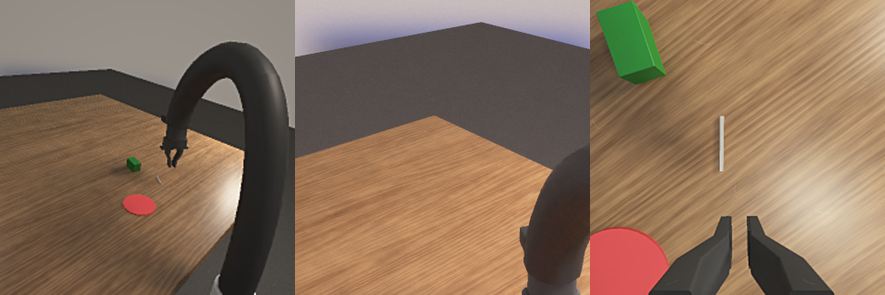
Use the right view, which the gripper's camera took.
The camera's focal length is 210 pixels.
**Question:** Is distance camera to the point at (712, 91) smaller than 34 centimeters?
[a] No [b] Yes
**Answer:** b

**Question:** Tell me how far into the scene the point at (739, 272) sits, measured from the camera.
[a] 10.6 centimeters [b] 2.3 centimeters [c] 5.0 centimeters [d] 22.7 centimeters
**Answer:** d

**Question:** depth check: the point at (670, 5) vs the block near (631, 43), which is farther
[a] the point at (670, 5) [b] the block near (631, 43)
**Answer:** a

